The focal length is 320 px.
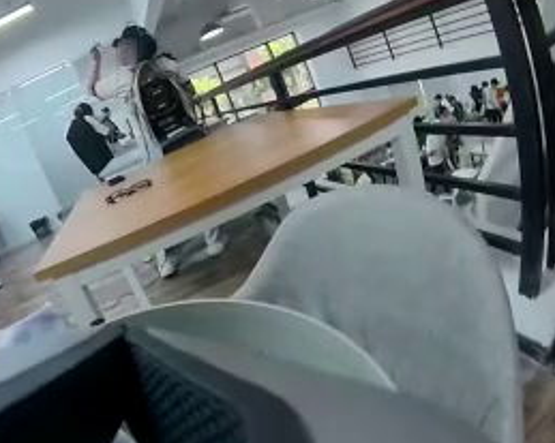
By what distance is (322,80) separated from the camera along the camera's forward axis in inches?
278.48

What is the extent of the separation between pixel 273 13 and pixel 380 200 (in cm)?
726.9

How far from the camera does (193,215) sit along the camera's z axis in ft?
2.093

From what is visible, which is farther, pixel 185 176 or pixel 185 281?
pixel 185 281

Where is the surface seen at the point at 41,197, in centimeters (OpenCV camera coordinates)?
(-324.7, -26.1, 373.1)

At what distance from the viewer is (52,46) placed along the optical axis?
3.376m

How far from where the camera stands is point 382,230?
0.353 m

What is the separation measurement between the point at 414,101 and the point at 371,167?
53.9cm

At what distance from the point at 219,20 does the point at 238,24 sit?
43.1 cm

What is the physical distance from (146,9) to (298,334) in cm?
373.8

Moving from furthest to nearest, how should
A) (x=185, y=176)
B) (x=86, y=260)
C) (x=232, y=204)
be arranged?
(x=185, y=176)
(x=232, y=204)
(x=86, y=260)

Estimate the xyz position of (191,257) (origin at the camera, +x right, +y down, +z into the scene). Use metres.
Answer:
(-0.551, 0.252, 2.138)

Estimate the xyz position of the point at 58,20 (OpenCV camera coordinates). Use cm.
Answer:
(-288.3, -291.3, 331.8)

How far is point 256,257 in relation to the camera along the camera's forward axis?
191.3 centimetres

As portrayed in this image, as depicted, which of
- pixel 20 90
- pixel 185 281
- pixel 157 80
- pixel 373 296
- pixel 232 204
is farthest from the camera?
pixel 20 90

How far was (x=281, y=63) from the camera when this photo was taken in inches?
60.99

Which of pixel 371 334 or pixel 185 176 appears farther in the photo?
pixel 185 176

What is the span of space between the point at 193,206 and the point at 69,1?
4.872 meters

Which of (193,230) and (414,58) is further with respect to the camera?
(414,58)

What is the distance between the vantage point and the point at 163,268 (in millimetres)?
1988

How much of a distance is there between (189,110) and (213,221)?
3.828 ft

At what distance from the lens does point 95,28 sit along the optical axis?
3592mm

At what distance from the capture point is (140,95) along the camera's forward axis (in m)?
1.463
